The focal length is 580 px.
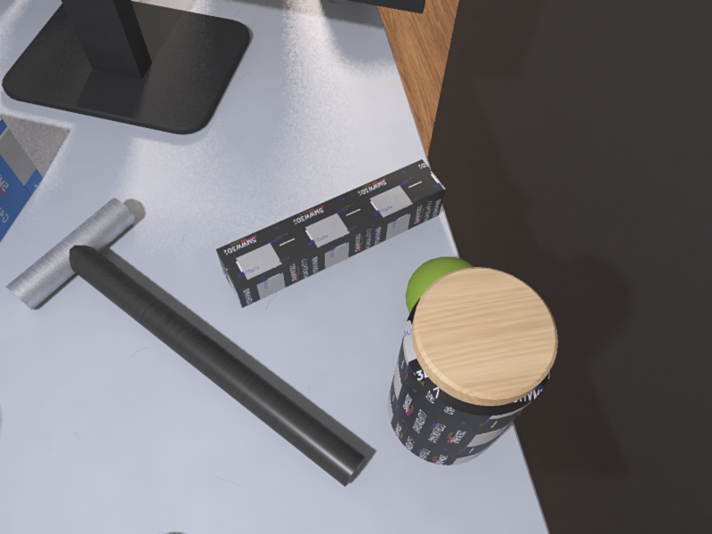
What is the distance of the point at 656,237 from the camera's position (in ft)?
2.46

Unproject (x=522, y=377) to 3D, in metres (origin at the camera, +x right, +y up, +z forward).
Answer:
(0.085, -0.057, 0.297)

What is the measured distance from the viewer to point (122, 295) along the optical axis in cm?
45.5

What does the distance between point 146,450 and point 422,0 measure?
410 mm

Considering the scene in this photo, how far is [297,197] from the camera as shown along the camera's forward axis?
537 millimetres

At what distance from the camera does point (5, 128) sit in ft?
1.57

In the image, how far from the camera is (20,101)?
0.58 metres

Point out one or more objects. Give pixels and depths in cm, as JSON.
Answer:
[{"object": "box", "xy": [330, 232], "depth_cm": 47.0}, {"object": "jar", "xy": [469, 363], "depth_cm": 30.0}, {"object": "hammer", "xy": [181, 336], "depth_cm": 43.7}, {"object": "monitor", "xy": [131, 71], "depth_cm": 58.9}]

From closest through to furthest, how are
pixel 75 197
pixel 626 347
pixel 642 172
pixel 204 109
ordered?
1. pixel 75 197
2. pixel 204 109
3. pixel 642 172
4. pixel 626 347

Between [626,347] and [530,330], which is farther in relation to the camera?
[626,347]

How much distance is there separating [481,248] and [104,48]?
1027 millimetres

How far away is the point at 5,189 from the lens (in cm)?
49.6

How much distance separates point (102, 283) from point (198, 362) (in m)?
0.11

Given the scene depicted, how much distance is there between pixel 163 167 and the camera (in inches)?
21.67

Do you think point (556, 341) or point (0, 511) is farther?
point (0, 511)

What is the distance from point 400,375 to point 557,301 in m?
0.78

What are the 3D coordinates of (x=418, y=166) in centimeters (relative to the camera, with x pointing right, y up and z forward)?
(5.5, 8.7, 50.7)

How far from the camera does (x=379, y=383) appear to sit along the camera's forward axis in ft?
1.48
